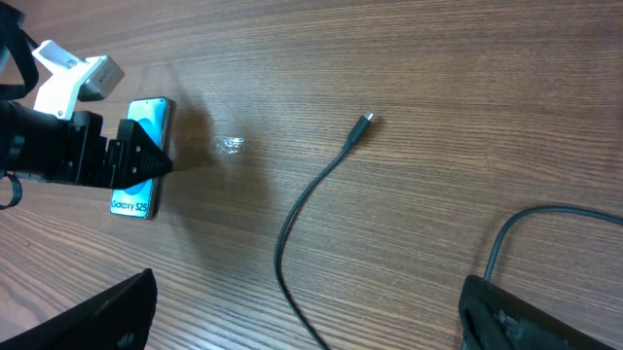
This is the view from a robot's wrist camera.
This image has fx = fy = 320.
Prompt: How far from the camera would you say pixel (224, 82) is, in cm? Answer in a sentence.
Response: In camera coordinates, pixel (224, 82) has a depth of 35.3cm.

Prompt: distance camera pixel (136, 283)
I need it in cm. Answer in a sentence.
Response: Relative to the camera, pixel (136, 283) sits at a depth of 8.5cm.

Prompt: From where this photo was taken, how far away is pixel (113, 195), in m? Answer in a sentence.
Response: Pixel (113, 195) appears at a camera distance of 0.377m.

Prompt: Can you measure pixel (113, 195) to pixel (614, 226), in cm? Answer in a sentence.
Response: The distance from pixel (113, 195) to pixel (614, 226) is 46.6cm.

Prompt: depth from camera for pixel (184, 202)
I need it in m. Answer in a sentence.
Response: Pixel (184, 202) has a depth from the camera of 0.343m.

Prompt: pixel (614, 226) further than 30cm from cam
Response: No.

